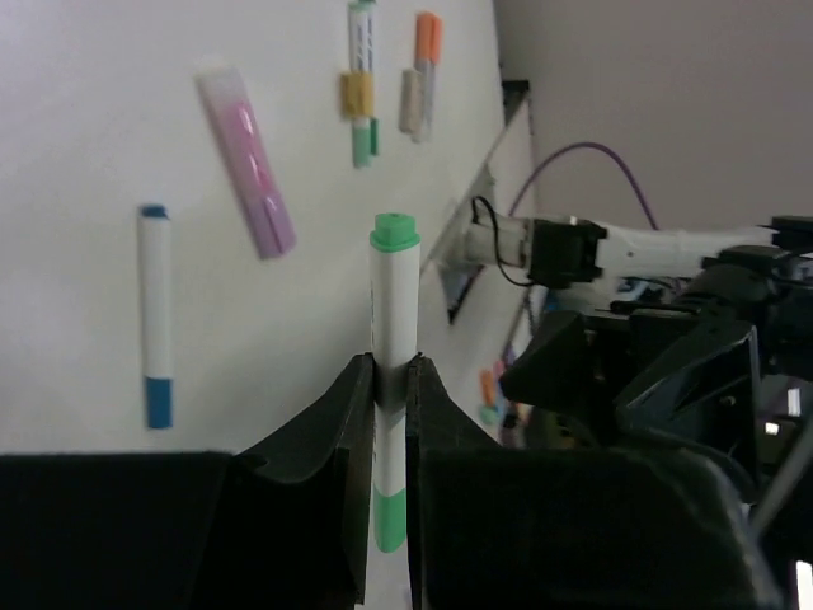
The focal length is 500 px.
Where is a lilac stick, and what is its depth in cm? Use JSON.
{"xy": [248, 158], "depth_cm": 29.9}
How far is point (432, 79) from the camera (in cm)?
49.4
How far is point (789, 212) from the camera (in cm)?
77.6
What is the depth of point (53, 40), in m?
0.207
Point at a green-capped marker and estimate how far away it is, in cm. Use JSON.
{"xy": [394, 306], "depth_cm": 13.1}
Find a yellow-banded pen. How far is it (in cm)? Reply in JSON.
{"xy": [365, 79], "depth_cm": 38.1}
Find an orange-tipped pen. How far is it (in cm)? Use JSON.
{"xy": [423, 74], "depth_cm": 48.2}
